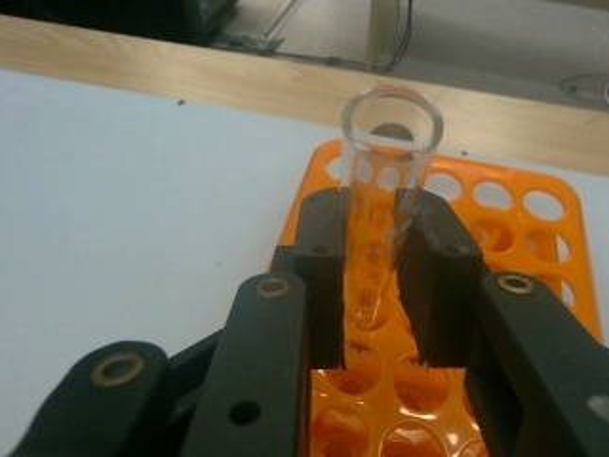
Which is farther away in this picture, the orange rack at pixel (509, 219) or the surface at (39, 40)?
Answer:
surface at (39, 40)
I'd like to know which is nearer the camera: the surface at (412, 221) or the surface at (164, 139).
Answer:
surface at (412, 221)
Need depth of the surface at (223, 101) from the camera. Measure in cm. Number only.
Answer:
33.8
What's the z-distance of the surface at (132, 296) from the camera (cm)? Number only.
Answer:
21.2
